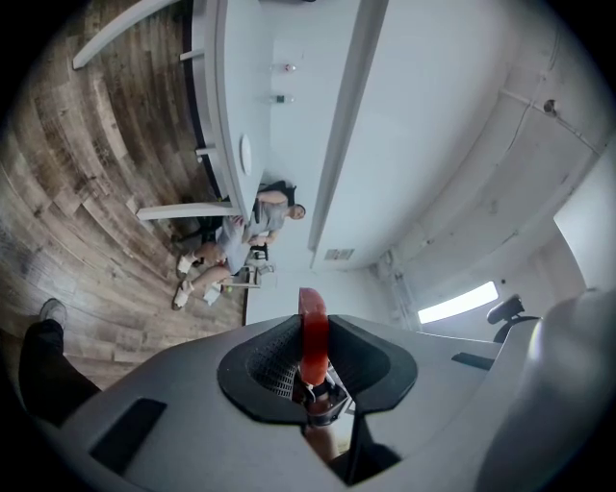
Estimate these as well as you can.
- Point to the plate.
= (x=244, y=155)
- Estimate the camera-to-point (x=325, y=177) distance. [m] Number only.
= 1.56
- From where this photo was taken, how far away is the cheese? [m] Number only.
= no cheese in this image
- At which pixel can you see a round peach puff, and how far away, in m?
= round peach puff not found
